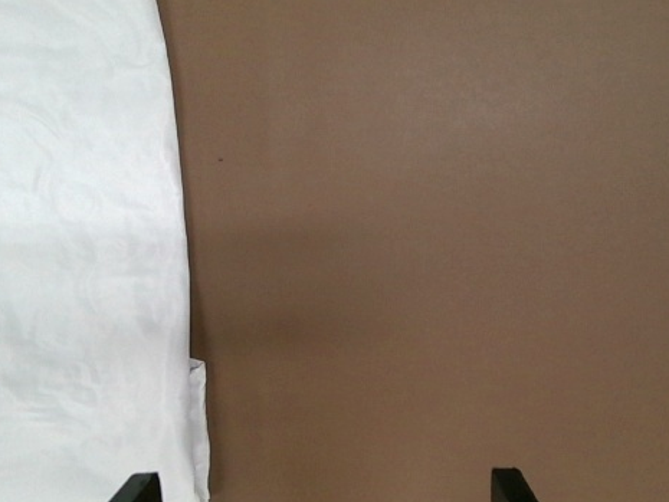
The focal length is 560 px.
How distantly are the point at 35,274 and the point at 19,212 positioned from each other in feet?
0.222

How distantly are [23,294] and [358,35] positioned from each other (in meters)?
0.451

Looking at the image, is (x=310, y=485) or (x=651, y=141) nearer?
(x=651, y=141)

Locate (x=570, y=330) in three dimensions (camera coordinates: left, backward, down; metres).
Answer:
(-0.258, -0.592, 0.087)

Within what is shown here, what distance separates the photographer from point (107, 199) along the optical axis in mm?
608

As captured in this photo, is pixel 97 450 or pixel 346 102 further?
pixel 97 450

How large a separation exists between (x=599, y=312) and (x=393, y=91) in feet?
1.061

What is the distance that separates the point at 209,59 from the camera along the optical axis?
58.3cm

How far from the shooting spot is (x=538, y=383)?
0.602 meters

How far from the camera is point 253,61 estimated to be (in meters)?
0.580

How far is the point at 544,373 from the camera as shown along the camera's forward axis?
60.0cm

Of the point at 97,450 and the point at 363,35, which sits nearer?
the point at 363,35

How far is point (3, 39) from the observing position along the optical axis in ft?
1.946

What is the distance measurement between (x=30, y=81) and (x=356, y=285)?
1.306ft

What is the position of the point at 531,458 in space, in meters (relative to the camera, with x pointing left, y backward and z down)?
(-0.226, -0.614, 0.238)

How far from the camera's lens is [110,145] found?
60.1 centimetres

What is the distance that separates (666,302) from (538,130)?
235 mm

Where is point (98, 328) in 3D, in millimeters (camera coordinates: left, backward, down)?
(257, -617, 85)

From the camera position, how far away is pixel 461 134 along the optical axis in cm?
57.3

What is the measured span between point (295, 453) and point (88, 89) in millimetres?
454

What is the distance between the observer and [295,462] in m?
0.638
